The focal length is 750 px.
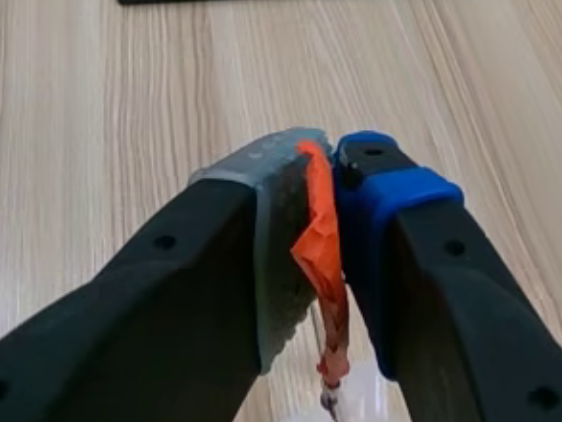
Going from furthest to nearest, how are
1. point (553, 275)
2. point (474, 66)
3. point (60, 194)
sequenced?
point (474, 66) → point (60, 194) → point (553, 275)

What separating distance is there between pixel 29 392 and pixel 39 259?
1.420 ft

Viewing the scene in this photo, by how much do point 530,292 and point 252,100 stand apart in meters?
0.24

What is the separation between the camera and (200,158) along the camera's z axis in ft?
1.71

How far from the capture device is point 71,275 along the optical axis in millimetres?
478

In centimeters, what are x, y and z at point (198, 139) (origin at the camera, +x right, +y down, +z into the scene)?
(-5.5, -5.0, 53.1)

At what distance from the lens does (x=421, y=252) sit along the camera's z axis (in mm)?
89

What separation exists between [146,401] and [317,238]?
35mm

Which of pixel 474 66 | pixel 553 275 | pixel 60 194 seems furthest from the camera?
pixel 474 66

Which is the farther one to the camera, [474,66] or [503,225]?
[474,66]

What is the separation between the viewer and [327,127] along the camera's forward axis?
0.53 meters

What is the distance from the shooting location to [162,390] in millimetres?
86

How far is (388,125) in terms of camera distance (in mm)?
533

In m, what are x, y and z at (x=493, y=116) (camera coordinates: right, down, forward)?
(0.157, -0.070, 0.536)

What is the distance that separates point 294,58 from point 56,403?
1.702 feet

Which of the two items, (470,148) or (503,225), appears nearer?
(503,225)

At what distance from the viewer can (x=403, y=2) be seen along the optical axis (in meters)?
0.60

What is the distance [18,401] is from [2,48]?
21.96 inches

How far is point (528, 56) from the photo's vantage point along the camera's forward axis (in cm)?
56.6

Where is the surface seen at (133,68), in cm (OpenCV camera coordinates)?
(-10.6, -10.6, 56.7)

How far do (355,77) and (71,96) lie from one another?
0.20 m

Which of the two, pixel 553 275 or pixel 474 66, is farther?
pixel 474 66

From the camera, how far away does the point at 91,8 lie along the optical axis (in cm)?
60.1
